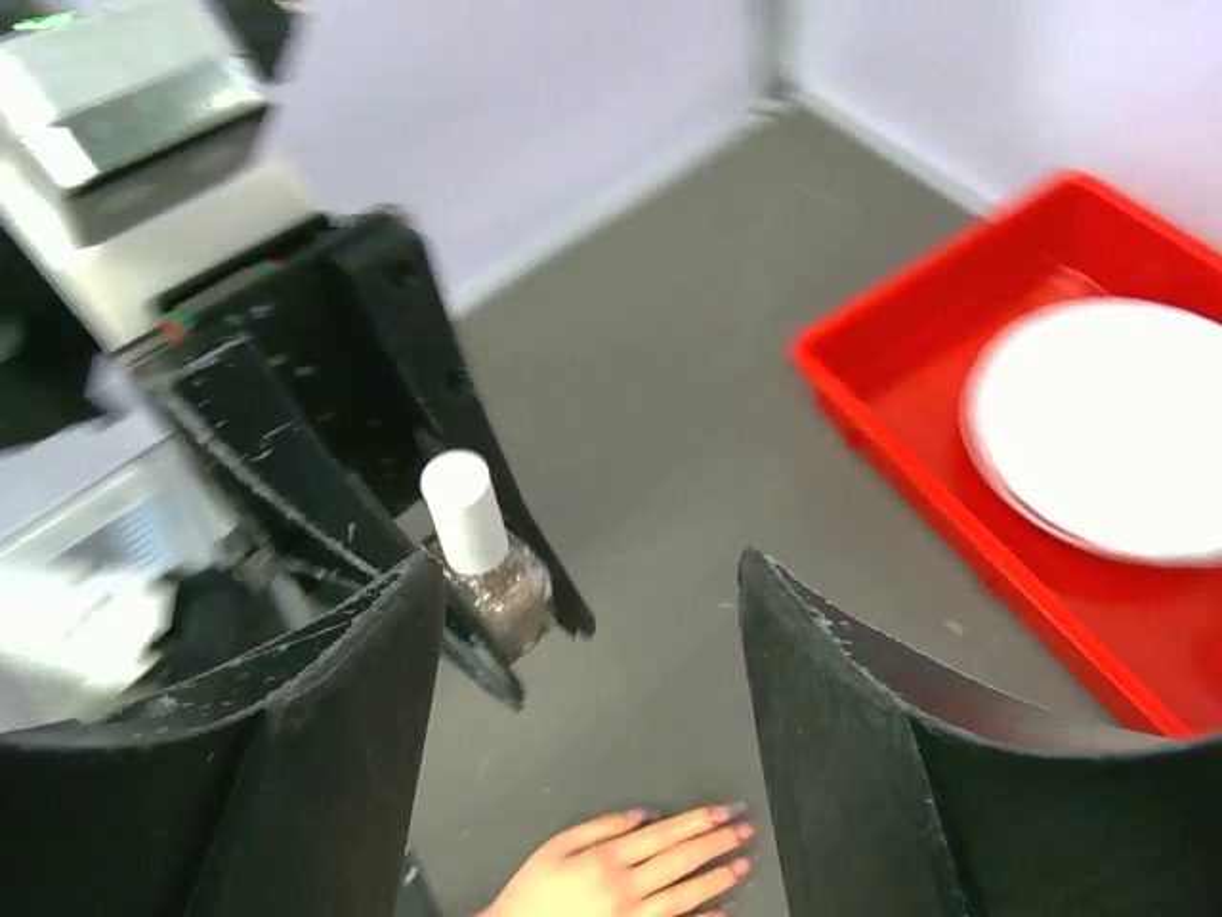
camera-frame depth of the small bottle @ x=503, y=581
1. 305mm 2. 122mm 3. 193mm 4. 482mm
3. 193mm
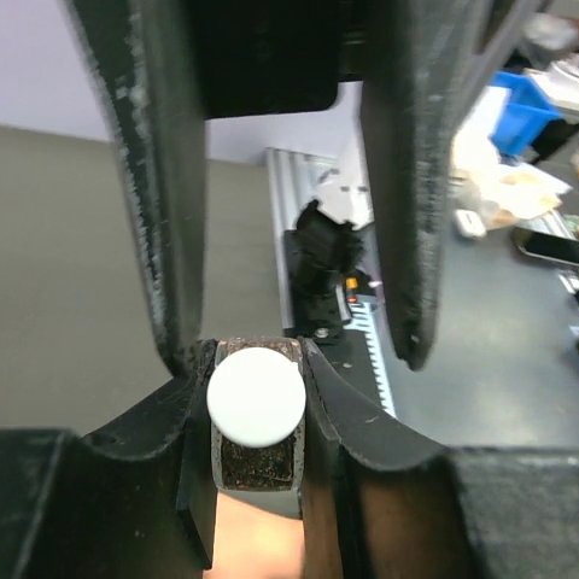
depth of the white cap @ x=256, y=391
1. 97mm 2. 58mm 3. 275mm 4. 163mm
1. 97mm
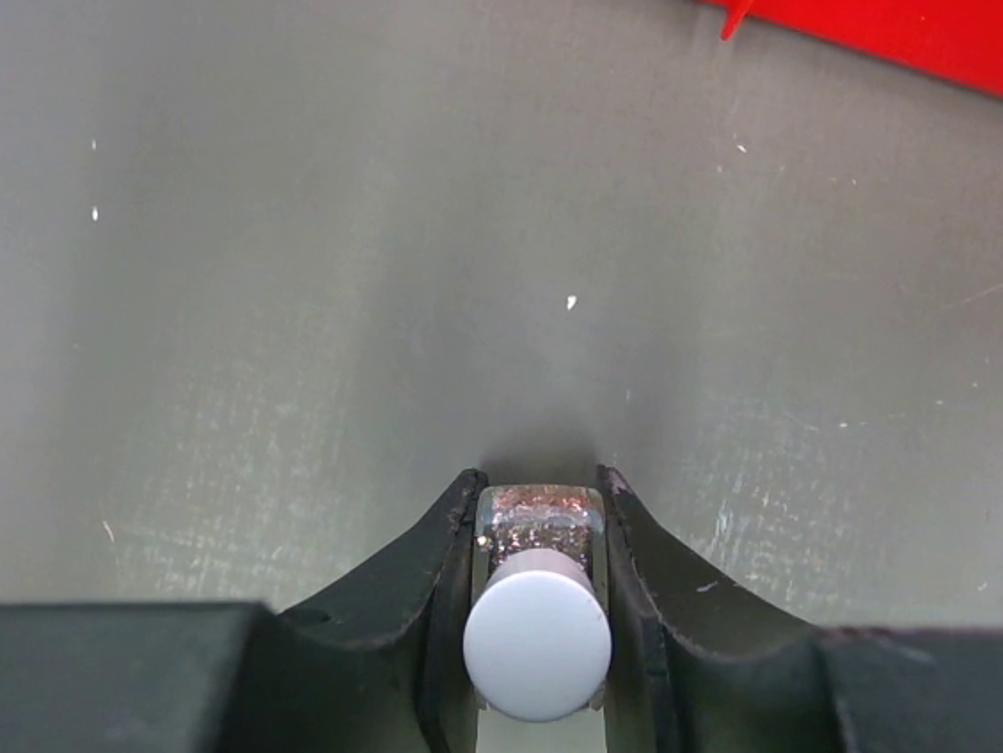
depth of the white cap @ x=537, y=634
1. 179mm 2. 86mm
2. 86mm
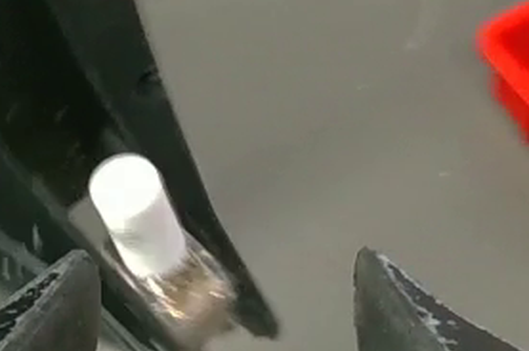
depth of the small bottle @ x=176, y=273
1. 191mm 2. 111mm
1. 191mm
